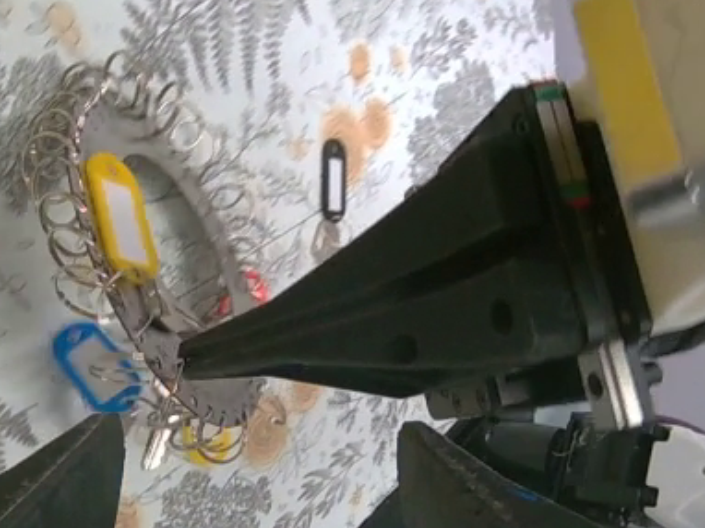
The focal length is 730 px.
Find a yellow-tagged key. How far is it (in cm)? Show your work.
Pixel: (113, 189)
Edges: (103, 154), (137, 282)
Size in the image = √((137 − 103)² + (282 − 154)²) = 132 px
Real size ≈ 4.5 cm
Depth = focal length × real size / size in the image = 730 × 4.5 / 132 = 24.9 cm
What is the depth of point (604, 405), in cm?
15.9
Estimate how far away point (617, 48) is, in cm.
10.8
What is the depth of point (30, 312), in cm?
28.0
